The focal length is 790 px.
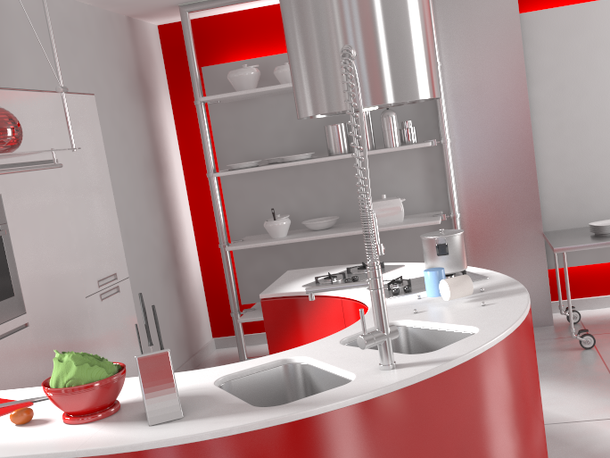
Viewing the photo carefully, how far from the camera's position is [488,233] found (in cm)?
559

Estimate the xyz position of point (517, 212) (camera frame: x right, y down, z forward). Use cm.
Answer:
(150, -11, 553)

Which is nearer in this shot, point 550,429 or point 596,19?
point 550,429

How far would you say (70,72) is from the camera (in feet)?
15.7

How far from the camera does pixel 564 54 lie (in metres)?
5.39

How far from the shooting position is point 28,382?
392cm

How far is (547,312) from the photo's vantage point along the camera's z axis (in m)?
5.58

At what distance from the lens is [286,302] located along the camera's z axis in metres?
3.68

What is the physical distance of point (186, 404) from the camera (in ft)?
7.24

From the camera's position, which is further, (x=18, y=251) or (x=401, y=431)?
(x=18, y=251)

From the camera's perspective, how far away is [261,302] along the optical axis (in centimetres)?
372

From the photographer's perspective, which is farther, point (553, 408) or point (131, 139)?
point (131, 139)

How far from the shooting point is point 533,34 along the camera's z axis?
5.42m

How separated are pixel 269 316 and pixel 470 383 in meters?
1.60

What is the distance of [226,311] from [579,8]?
3494mm

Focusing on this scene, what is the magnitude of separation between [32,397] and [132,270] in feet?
8.89

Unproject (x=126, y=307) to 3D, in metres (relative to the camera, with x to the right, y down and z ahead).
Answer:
(-1.13, 0.50, 5.07)

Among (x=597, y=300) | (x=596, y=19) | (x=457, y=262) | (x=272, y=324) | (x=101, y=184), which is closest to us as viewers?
(x=457, y=262)

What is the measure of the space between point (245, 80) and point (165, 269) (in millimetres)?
1466

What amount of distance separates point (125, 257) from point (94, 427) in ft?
10.1

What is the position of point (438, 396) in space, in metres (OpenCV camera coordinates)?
(0.37, 0.47, 2.18)

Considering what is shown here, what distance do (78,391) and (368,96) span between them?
1673 mm

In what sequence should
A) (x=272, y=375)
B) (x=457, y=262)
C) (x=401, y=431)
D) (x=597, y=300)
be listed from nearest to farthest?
1. (x=401, y=431)
2. (x=272, y=375)
3. (x=457, y=262)
4. (x=597, y=300)
